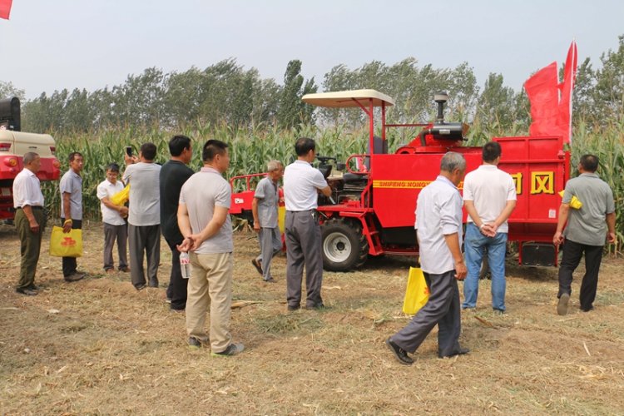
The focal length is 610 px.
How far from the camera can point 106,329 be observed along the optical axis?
562 centimetres

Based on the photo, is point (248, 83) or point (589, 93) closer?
point (589, 93)

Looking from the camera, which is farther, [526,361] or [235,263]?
[235,263]

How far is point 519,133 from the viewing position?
36.2 feet

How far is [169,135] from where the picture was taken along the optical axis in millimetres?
14875

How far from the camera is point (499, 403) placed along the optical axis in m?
3.84

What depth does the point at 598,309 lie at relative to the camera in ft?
20.9

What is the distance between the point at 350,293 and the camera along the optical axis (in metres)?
7.29

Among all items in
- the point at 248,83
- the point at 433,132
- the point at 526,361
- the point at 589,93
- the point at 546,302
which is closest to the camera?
the point at 526,361

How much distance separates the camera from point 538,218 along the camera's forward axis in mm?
7445

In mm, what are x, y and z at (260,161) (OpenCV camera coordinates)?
(-1064, -960, 12602)

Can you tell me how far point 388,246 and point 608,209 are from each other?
3300 millimetres

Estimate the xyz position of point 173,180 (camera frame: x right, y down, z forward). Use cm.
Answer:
(-129, -26, 566)

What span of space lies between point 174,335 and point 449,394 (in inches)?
99.5

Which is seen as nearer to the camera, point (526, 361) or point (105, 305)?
point (526, 361)

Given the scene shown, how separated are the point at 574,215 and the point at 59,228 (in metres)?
5.90

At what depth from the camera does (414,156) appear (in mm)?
7938

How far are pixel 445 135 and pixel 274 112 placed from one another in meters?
30.0

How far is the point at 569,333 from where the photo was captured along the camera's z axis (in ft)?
17.7

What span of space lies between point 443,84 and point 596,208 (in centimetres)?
2160

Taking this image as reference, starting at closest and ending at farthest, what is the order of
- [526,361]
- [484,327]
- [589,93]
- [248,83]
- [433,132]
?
[526,361]
[484,327]
[433,132]
[589,93]
[248,83]

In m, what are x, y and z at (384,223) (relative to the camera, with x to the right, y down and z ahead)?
(1.00, 0.21, 8.28)

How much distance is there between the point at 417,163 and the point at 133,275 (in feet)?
12.5
